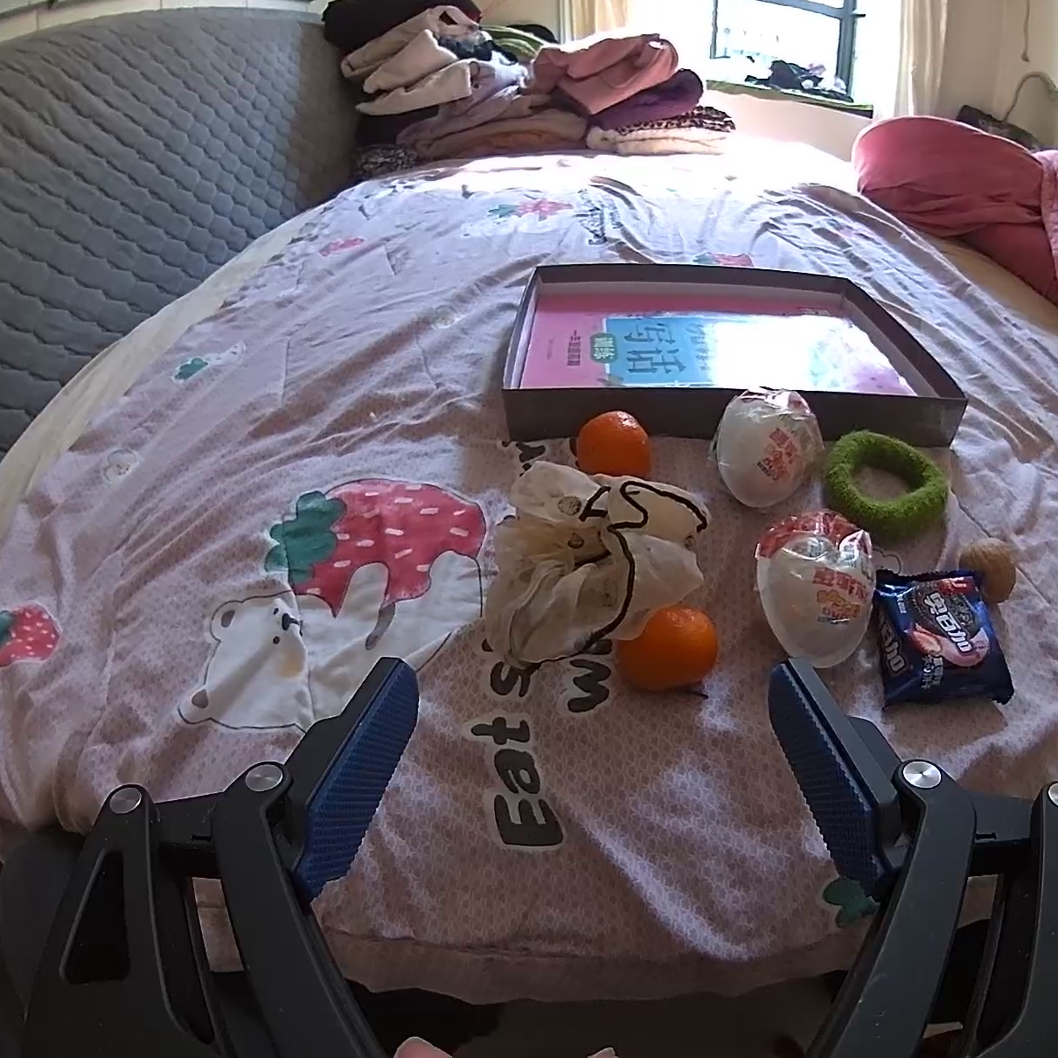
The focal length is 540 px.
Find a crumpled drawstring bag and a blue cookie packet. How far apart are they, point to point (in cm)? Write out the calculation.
Crumpled drawstring bag: pixel (599, 569), depth ≈ 18.6 cm
Blue cookie packet: pixel (940, 639), depth ≈ 18.8 cm
Difference across the image ≈ 14.5 cm
Depth difference = 18.8 - 18.6 = 0.2 cm
Straight-line distance = √(difference across the image² + depth difference²) = √(14.5² + 0.2²) = 14.5 cm
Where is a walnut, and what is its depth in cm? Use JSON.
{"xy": [990, 569], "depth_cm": 21.4}
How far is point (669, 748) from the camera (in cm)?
18.5
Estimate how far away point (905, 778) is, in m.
0.068
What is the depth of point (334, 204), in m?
0.763
